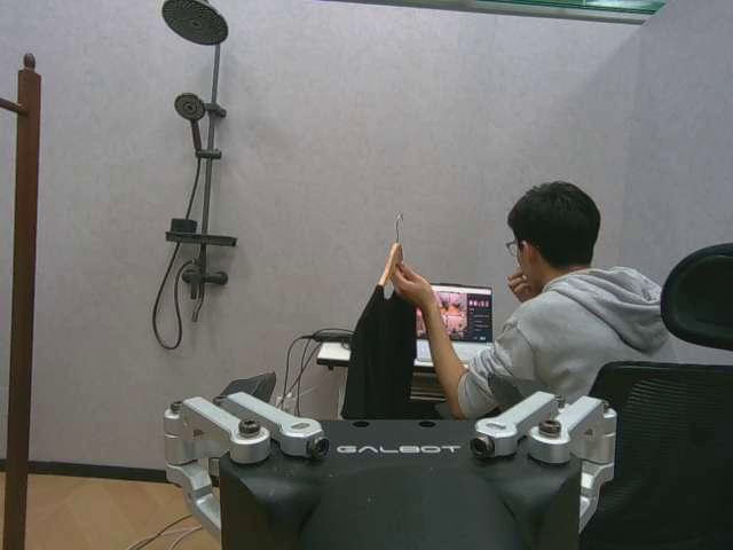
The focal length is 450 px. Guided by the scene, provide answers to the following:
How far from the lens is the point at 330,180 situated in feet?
6.427

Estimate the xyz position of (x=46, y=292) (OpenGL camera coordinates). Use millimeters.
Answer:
(-1405, -66, -1978)

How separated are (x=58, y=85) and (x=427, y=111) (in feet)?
5.324

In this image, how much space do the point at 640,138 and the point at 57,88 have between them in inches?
99.34

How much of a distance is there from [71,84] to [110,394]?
54.51 inches

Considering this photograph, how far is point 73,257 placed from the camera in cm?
197.2

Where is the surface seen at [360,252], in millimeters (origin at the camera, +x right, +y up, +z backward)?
(-7, 111, -1970)

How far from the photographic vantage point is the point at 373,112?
1.948m

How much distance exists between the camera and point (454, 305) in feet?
5.863

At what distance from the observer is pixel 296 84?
1944 millimetres

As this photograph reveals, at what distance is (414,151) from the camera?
1.953 metres

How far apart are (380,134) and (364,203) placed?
12.08 inches

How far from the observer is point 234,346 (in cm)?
198.6

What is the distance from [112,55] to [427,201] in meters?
1.520

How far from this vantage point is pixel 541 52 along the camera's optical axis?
1.936 meters

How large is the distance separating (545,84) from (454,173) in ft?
1.829

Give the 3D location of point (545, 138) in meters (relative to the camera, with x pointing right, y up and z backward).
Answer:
(0.804, 0.612, -1.949)

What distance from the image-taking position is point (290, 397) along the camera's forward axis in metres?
1.901
